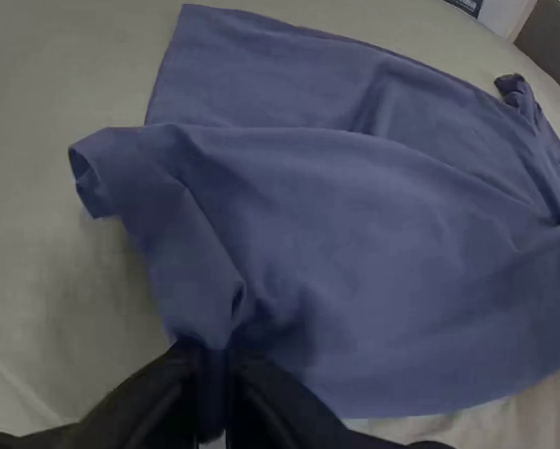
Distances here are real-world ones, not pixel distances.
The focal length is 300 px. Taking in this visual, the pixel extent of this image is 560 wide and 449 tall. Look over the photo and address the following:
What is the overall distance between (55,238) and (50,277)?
20 millimetres

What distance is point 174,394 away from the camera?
7.2 centimetres

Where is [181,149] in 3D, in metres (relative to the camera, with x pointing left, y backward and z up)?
(0.049, -0.145, 0.039)

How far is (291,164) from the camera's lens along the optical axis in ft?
0.527

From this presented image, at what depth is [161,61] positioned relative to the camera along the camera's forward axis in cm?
18.9

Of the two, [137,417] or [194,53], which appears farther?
[194,53]

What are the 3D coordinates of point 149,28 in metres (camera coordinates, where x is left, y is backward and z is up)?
(0.108, -0.211, 0.176)

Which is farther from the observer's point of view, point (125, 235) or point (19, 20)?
point (19, 20)

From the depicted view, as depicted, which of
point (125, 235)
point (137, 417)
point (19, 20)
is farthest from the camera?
point (19, 20)

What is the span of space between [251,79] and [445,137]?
16.4cm

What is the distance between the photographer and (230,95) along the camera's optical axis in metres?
0.182

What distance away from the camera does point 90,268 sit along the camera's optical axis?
11.6cm

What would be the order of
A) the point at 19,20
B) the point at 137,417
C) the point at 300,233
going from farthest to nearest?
the point at 19,20
the point at 300,233
the point at 137,417

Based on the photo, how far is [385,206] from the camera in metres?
0.174

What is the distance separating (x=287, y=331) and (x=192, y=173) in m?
0.090

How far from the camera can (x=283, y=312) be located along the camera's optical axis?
5.39 inches

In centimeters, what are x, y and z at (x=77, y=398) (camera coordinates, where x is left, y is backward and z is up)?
(7.9, -9.1, -7.5)

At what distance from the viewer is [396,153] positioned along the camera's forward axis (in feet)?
0.590

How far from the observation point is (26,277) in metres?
0.102

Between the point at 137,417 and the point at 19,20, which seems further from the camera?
the point at 19,20

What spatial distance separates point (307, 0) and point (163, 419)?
0.446 m

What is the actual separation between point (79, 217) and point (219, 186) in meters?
0.072

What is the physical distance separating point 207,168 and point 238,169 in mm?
16
